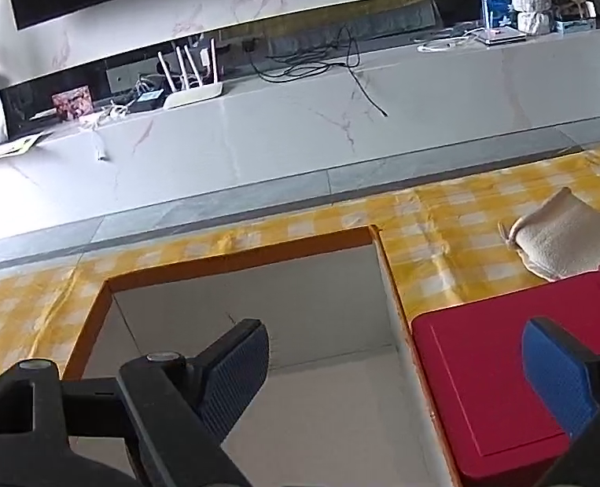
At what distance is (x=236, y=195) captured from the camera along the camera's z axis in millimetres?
1908

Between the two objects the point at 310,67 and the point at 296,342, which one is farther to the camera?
the point at 310,67

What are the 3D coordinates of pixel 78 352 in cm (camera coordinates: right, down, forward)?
(-15.1, 7.5, 37.4)

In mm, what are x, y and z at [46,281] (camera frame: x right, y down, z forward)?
(-337, 55, 726)

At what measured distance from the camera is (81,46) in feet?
6.485

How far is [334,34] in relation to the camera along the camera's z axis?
78.26 inches

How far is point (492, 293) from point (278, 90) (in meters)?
1.423

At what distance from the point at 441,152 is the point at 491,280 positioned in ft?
4.626

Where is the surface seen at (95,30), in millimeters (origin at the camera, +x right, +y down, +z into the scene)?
(-765, -746, 1949)

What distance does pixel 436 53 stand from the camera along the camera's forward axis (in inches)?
69.42

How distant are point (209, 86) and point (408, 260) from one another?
1.509 metres

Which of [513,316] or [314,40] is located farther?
[314,40]

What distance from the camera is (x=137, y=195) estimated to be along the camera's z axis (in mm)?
1965

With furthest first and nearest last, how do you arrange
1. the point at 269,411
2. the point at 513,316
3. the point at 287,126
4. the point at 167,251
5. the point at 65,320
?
the point at 287,126
the point at 167,251
the point at 65,320
the point at 269,411
the point at 513,316

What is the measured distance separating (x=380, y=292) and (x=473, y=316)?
14.4 cm

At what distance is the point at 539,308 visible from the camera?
0.990 feet

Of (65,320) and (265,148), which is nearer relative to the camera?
(65,320)

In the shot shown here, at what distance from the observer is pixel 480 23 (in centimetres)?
197.7

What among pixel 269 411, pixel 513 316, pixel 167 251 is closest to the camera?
pixel 513 316

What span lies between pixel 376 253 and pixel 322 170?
1.519m

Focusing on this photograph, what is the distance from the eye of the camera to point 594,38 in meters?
1.733

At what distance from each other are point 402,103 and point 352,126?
0.177 metres

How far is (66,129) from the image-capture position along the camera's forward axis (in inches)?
75.97
